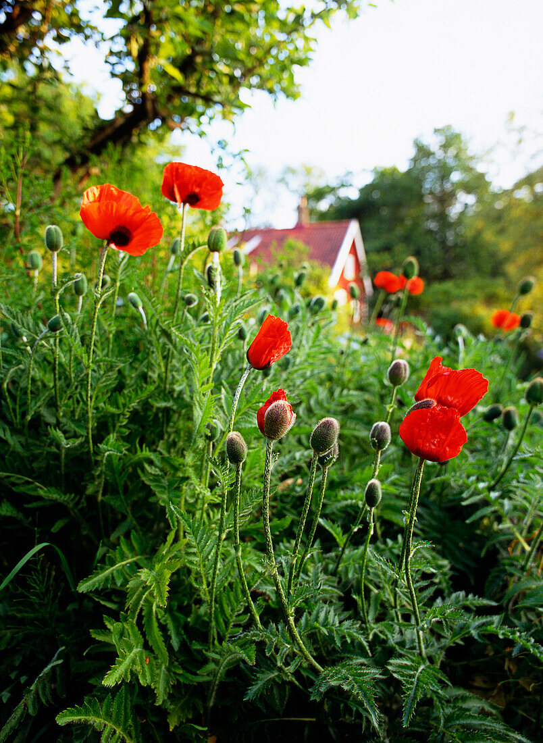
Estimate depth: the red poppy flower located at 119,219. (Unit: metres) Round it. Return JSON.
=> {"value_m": 0.74}
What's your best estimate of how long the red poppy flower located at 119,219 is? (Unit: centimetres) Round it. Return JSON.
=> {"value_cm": 13}
